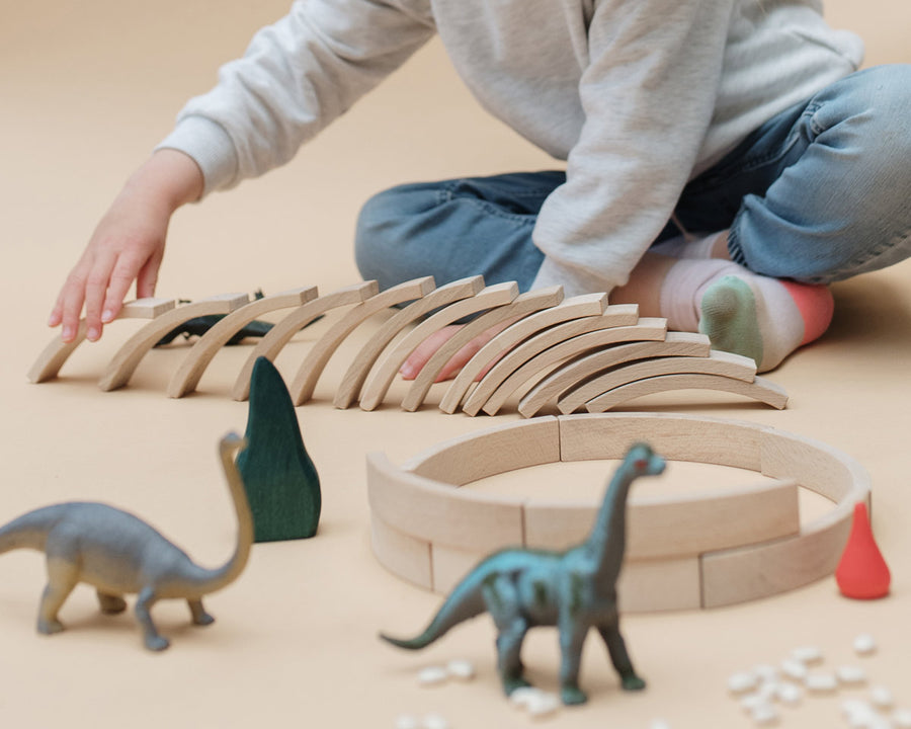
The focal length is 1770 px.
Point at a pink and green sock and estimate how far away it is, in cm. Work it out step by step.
Pixel: (743, 309)
Edge pixels: (662, 289), (826, 327)
Span in the image = sqrt((826 - 662)**2 + (327 - 289)**2) = 168 px
Physical span ~ 11.6 cm
Depth = focal length * physical span / span in the image = 1770 * 11.6 / 168 = 122.2 cm
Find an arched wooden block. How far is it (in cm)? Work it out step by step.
Pixel: (690, 383)
Edge pixels: (585, 405), (779, 387)
Span in the image = sqrt((779 - 585)**2 + (405 - 387)**2) = 195 px
Physical span ~ 12.4 cm
Depth = focal length * physical span / span in the image = 1770 * 12.4 / 195 = 112.6 cm
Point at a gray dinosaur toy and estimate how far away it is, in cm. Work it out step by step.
Pixel: (553, 591)
Edge pixels: (409, 648), (664, 466)
Span in the image = sqrt((664 - 409)**2 + (648 - 466)**2) = 313 px
Physical span ~ 13.4 cm
Depth = focal length * physical span / span in the image = 1770 * 13.4 / 313 = 75.8 cm
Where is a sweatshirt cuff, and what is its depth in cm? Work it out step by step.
Pixel: (571, 278)
Edge pixels: (537, 272), (618, 285)
Span in the image = sqrt((618 - 537)**2 + (285 - 272)**2) = 82 px
Physical span ~ 5.7 cm
Depth = focal length * physical span / span in the image = 1770 * 5.7 / 82 = 123.0 cm
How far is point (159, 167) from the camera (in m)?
1.357
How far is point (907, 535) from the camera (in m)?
0.917
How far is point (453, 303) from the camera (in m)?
1.145
